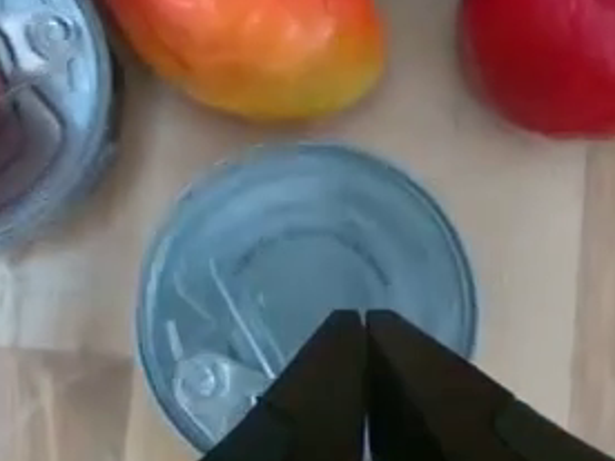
Give me the depth of the plain silver can @ (304, 281). Give it in millimetres.
=> 173
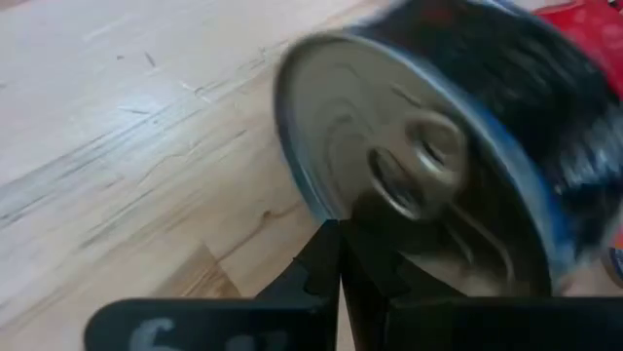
Give me the depth of point (249, 171). Give it in millimetres.
=> 114
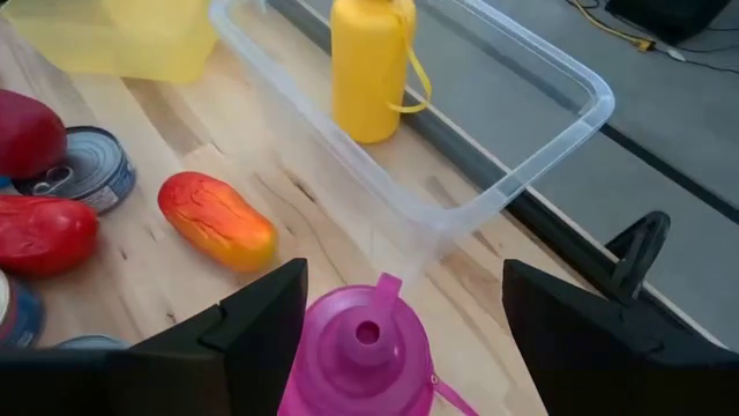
Give me the depth of point (345, 59). Give it in millimetres.
=> 329
